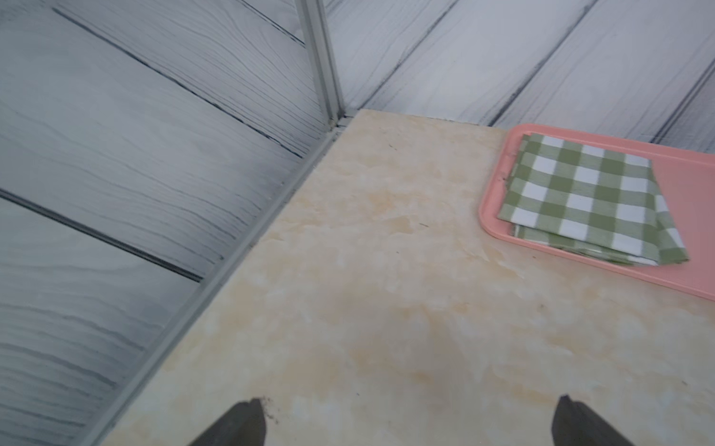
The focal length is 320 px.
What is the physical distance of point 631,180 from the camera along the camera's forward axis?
33.2 cm

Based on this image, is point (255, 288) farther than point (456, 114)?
No

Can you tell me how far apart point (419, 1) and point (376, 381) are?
44.6cm

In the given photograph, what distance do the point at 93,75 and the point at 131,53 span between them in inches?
1.63

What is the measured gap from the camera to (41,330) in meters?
0.292

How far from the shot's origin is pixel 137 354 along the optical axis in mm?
339

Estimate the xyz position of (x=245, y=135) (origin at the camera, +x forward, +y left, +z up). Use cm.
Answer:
(45.9, 14.7, 11.0)

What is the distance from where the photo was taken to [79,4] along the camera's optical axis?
299 millimetres

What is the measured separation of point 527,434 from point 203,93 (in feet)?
1.503

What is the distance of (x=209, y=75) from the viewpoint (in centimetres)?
41.1

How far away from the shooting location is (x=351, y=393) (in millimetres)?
263

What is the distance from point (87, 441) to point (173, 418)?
6.9cm

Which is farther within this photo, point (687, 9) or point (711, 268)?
point (687, 9)

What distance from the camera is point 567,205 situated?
32.5cm

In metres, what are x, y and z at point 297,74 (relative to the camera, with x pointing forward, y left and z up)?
(0.531, 0.091, 0.221)

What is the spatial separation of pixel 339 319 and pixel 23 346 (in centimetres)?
24.4

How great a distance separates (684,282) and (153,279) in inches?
20.65

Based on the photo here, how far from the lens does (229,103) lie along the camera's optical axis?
0.436m

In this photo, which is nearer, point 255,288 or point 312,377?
point 312,377

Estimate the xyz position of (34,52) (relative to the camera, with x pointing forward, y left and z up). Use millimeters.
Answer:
(278, 240, 121)

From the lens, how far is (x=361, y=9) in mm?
456
